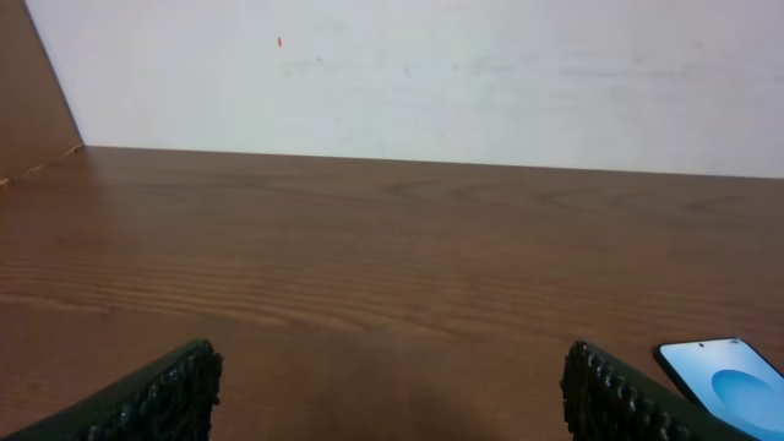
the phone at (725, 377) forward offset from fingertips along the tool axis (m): 0.13
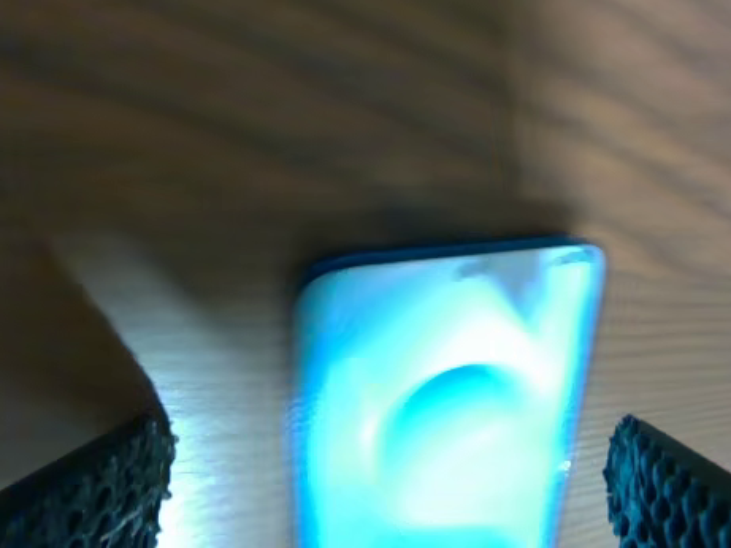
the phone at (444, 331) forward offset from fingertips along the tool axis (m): 0.02
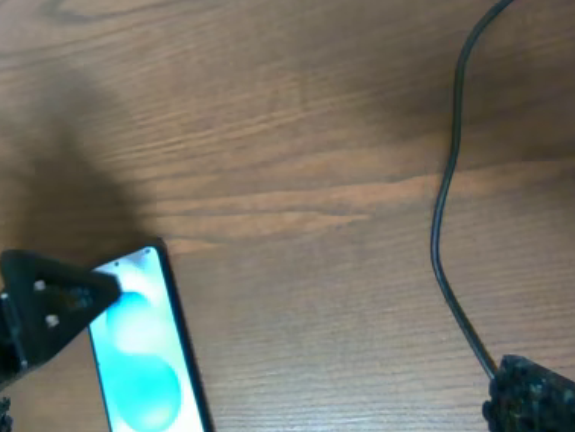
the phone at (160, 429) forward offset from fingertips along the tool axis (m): 0.18
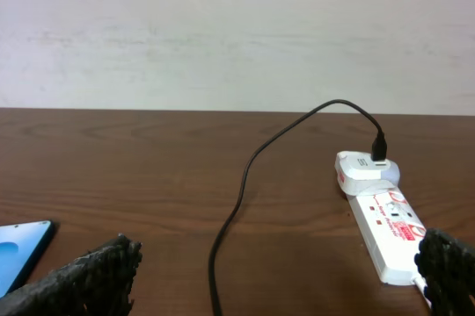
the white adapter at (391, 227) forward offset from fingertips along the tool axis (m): 0.17
